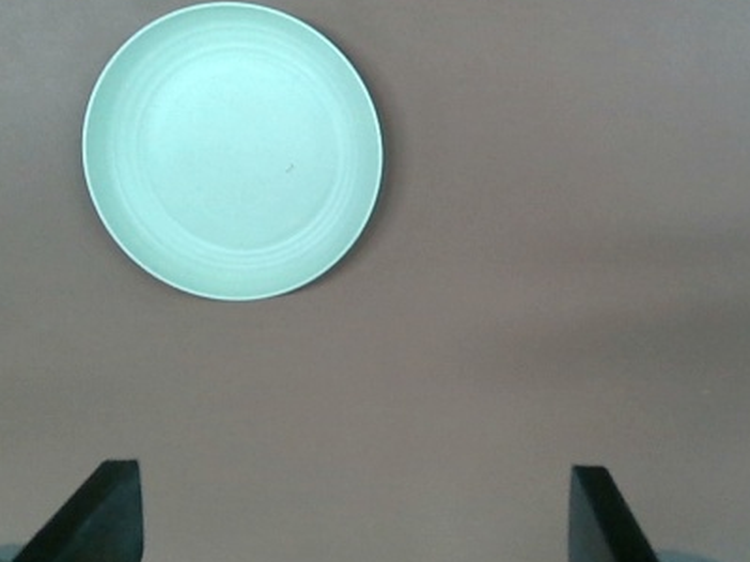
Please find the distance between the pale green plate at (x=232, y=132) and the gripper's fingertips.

17.5 inches

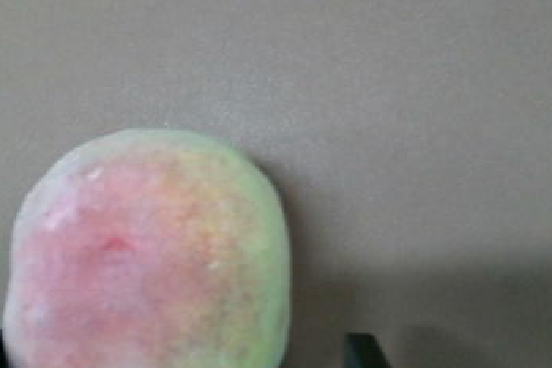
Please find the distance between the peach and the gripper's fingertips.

1.7 inches

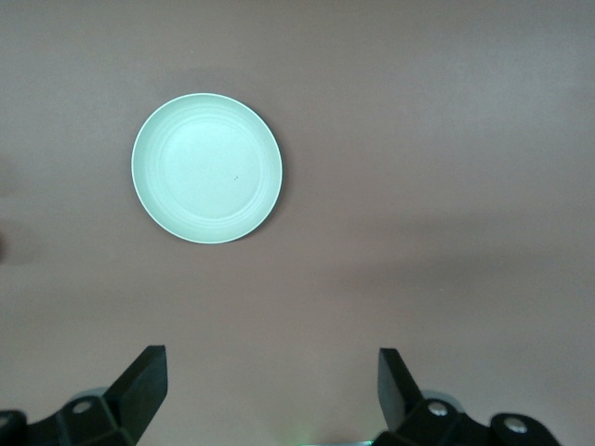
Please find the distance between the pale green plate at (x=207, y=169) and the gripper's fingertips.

17.6 inches

